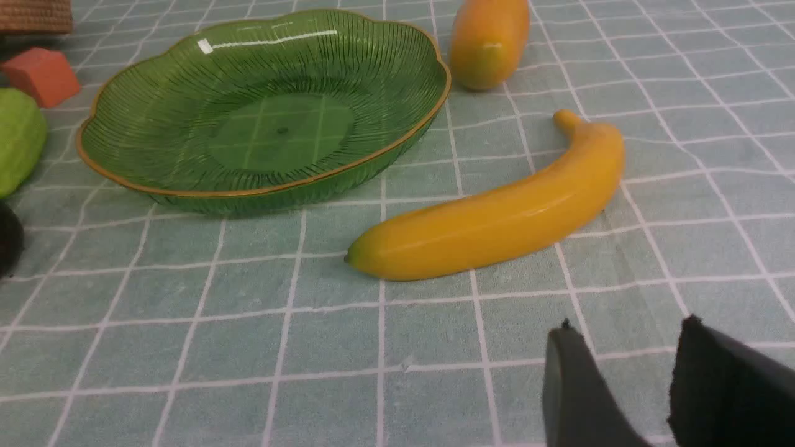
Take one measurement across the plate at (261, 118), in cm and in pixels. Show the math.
True size ≈ 23.9 cm
Edges: (77, 144), (450, 85)
Apparent size = √((450 − 77)² + (144 − 85)²) = 378 px
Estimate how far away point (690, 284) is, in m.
0.280
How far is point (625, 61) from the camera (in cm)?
45.2
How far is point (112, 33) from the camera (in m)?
0.596
